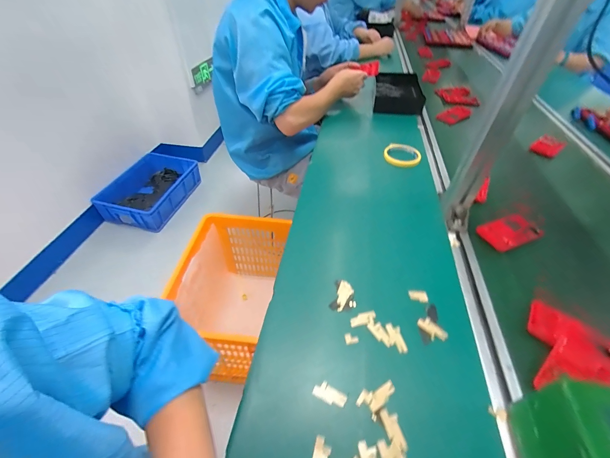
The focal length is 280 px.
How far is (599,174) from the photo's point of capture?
684 mm

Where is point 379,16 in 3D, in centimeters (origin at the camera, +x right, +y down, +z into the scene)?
(44.1, -126.1, 163.9)

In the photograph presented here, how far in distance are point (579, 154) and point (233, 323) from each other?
1.246 metres

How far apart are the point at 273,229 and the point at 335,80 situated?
1.789 feet

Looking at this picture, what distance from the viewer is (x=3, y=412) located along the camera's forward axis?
0.144m

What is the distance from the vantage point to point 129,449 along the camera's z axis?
0.215 m

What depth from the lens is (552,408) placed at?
0.262m

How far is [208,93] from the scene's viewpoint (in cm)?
170.6

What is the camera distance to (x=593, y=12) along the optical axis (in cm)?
122.2

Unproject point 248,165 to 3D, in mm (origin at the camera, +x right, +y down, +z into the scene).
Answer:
(-207, -231, 1009)

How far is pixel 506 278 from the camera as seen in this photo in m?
0.461

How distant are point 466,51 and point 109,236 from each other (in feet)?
7.131

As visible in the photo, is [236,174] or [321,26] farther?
[236,174]

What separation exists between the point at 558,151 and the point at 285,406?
3.042ft

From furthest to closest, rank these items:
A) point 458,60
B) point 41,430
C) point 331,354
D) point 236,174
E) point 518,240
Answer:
1. point 236,174
2. point 458,60
3. point 518,240
4. point 331,354
5. point 41,430

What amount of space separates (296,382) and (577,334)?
39.5 centimetres

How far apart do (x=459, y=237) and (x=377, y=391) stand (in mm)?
327

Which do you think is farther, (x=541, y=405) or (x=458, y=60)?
(x=458, y=60)

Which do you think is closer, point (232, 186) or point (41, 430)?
point (41, 430)

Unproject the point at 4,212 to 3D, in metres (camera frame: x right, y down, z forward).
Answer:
(-1.546, -0.087, 1.418)

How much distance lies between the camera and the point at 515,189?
62.0 centimetres

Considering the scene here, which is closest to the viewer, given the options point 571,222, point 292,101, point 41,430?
point 41,430

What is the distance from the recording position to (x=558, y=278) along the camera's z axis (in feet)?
1.484
